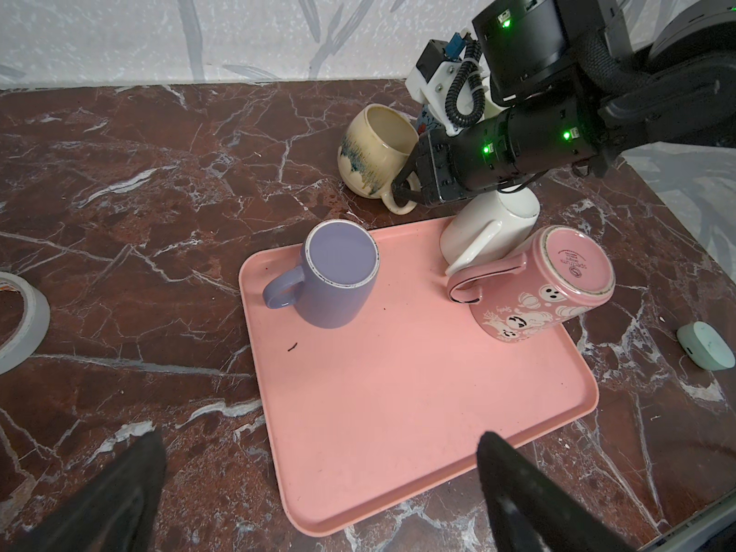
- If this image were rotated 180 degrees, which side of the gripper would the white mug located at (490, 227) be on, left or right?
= left
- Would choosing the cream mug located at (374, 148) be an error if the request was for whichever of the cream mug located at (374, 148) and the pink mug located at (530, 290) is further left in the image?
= no
